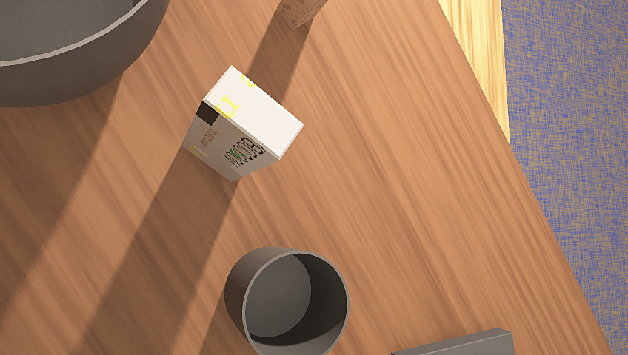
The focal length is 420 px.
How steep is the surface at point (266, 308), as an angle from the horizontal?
0 deg
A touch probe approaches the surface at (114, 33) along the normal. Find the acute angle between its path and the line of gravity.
90 deg
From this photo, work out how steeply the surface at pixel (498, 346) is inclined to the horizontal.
0 deg
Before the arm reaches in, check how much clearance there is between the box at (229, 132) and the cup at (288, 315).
1.4 inches
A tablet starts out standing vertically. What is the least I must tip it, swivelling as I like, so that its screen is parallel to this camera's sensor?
68 deg
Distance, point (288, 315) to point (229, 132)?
4.3 inches
